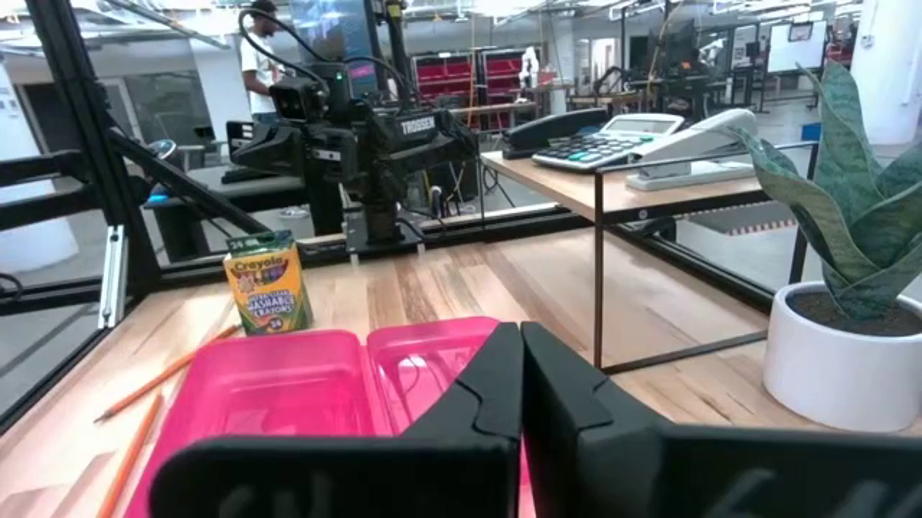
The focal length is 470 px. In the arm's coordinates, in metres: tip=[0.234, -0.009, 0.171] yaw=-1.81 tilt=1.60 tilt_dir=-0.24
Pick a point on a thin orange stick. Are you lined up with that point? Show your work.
Thin orange stick: at (117, 488)
Going straight down, the gripper lands: below the picture
Error right in the picture ≈ -0.282 m
Error up in the picture ≈ 0.164 m
Picture right, in the arm's axes = (cos(yaw), sin(yaw)) = (cos(-1.81), sin(-1.81)) = (-0.237, -0.972)
Picture up, in the arm's axes = (-sin(yaw), cos(yaw)) = (0.972, -0.237)
Move = error right * picture right + error up * picture up = -0.282 * (-0.237, -0.972) + 0.164 * (0.972, -0.237) = (0.226, 0.235) m
Target = tip + move = (0.234, -0.009) + (0.226, 0.235) = (0.460, 0.226) m
Length of the move = sqrt(0.226^2 + 0.235^2) = 0.326 m
Lined up (within 0.02 m)? 0.326 >= 0.02, so no
